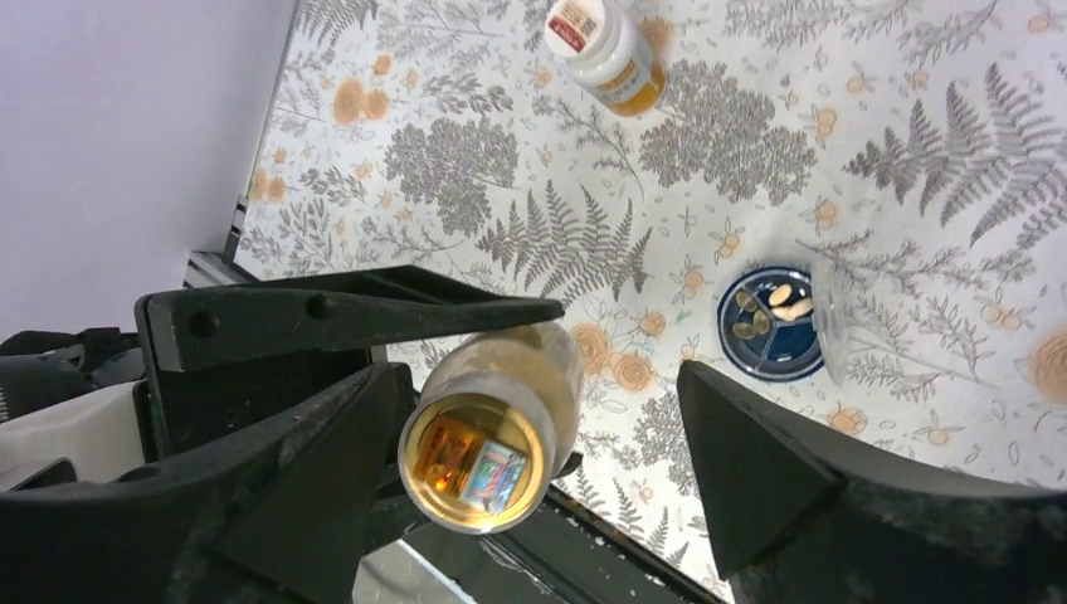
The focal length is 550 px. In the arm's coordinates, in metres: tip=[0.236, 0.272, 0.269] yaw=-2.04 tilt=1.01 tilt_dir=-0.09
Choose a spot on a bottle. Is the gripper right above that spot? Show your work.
Bottle: pixel (594, 40)
Where the gripper would land: (535, 375)
Gap right in the picture: about -0.050 m (as if seen from straight overhead; perspective puts the point's pixel right of the landing spot)
Gap up in the picture: about 0.175 m
Picture right, in the arm's axes = (cos(yaw), sin(yaw)) = (cos(-2.04), sin(-2.04)) = (-0.452, -0.892)
Picture up, in the arm's axes = (-sin(yaw), cos(yaw)) = (0.892, -0.452)
Move = gap right * picture right + gap up * picture up = -0.050 * (-0.452, -0.892) + 0.175 * (0.892, -0.452) = (0.179, -0.035) m
Target = tip + move = (0.236, 0.272) + (0.179, -0.035) = (0.415, 0.237) m
Length of the move = sqrt(0.179^2 + (-0.035)^2) = 0.182 m
Lined up (within 0.02 m)? 0.182 >= 0.02, so no
